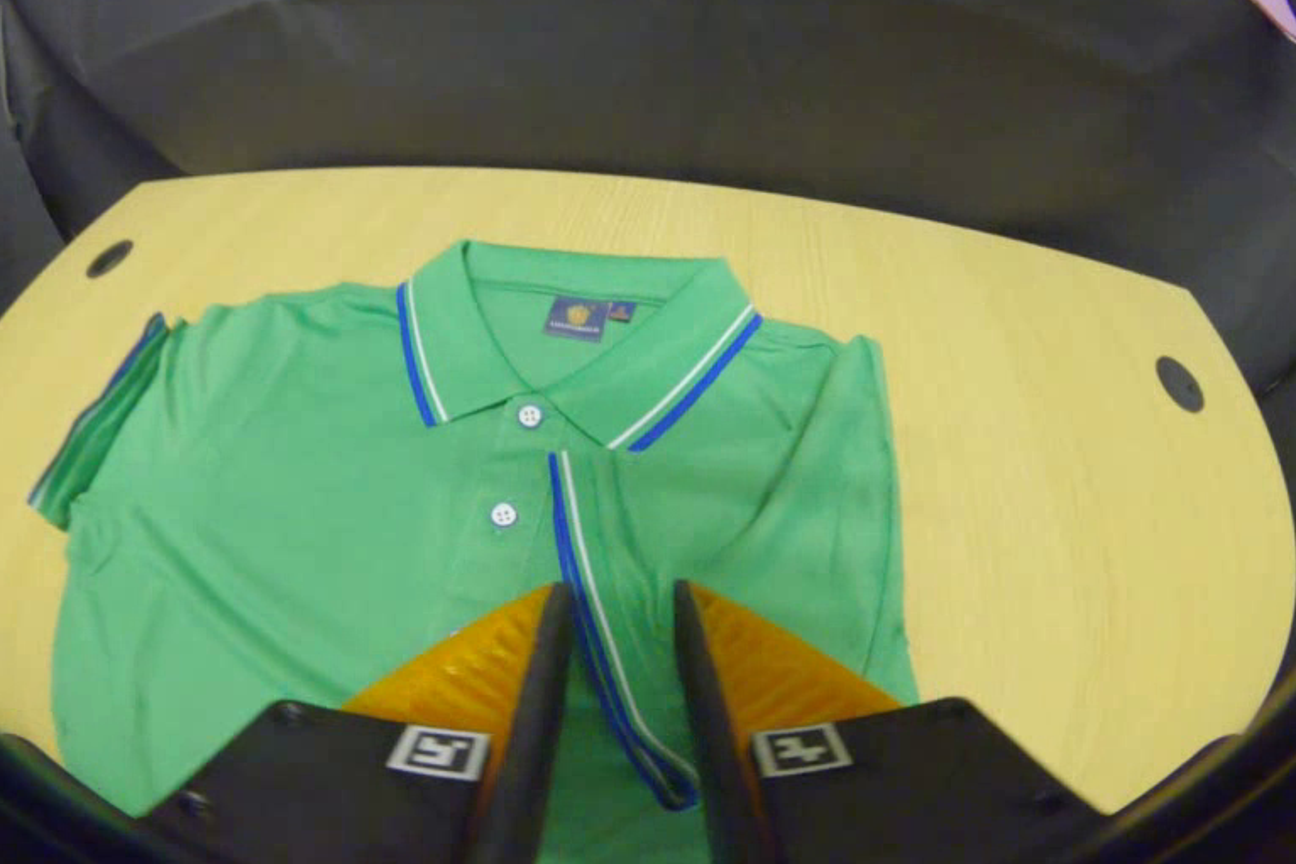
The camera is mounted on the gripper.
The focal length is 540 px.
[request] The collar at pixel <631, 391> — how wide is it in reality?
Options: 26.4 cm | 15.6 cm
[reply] 15.6 cm
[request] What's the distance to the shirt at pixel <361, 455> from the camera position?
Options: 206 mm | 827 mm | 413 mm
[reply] 206 mm
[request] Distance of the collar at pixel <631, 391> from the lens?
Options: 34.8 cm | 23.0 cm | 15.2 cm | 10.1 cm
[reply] 23.0 cm
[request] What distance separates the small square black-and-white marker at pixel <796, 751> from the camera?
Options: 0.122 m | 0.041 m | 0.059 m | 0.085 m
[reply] 0.059 m
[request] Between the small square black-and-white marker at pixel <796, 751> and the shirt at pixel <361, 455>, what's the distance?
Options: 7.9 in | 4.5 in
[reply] 7.9 in
